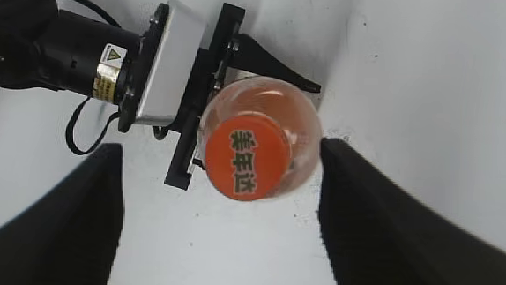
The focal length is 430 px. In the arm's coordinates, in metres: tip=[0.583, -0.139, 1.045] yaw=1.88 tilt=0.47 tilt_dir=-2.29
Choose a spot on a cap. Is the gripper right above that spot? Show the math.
Cap: at (248, 147)
Spot straight below the gripper: (243, 154)
Offset right in the picture ≈ 0.002 m
Offset up in the picture ≈ 0.002 m
Picture right, in the arm's axes = (cos(yaw), sin(yaw)) = (cos(1.88), sin(1.88)) = (-0.304, 0.953)
Picture up, in the arm's axes = (-sin(yaw), cos(yaw)) = (-0.953, -0.304)
Move = offset right * picture right + offset up * picture up = 0.002 * (-0.304, 0.953) + 0.002 * (-0.953, -0.304) = (-0.003, 0.001) m
Target = tip + move = (0.583, -0.139) + (-0.003, 0.001) = (0.580, -0.138) m
Length of the move = sqrt((-0.003)^2 + 0.001^2) = 0.003 m
Lined up (within 0.02 m)? 0.003 < 0.02, so yes
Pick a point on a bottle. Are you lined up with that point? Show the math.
Bottle: at (260, 130)
Spot straight below the gripper: (243, 154)
Offset right in the picture ≈ 0.006 m
Offset up in the picture ≈ 0.008 m
Picture right, in the arm's axes = (cos(yaw), sin(yaw)) = (cos(1.88), sin(1.88)) = (-0.304, 0.953)
Picture up, in the arm's axes = (-sin(yaw), cos(yaw)) = (-0.953, -0.304)
Move = offset right * picture right + offset up * picture up = 0.006 * (-0.304, 0.953) + 0.008 * (-0.953, -0.304) = (-0.009, 0.003) m
Target = tip + move = (0.583, -0.139) + (-0.009, 0.003) = (0.574, -0.136) m
Length of the move = sqrt((-0.009)^2 + 0.003^2) = 0.009 m
Lined up (within 0.02 m)? 0.009 < 0.02, so yes
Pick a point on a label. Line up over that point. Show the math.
Label: at (113, 56)
Spot straight below the gripper: (243, 154)
Offset right in the picture ≈ -0.119 m
Offset up in the picture ≈ 0.040 m
Picture right, in the arm's axes = (cos(yaw), sin(yaw)) = (cos(1.88), sin(1.88)) = (-0.304, 0.953)
Picture up, in the arm's axes = (-sin(yaw), cos(yaw)) = (-0.953, -0.304)
Move = offset right * picture right + offset up * picture up = -0.119 * (-0.304, 0.953) + 0.040 * (-0.953, -0.304) = (-0.002, -0.126) m
Target = tip + move = (0.583, -0.139) + (-0.002, -0.126) = (0.581, -0.265) m
Length of the move = sqrt((-0.002)^2 + (-0.126)^2) = 0.126 m
Lined up before the move (within 0.02 m)? 0.126 >= 0.02, so no
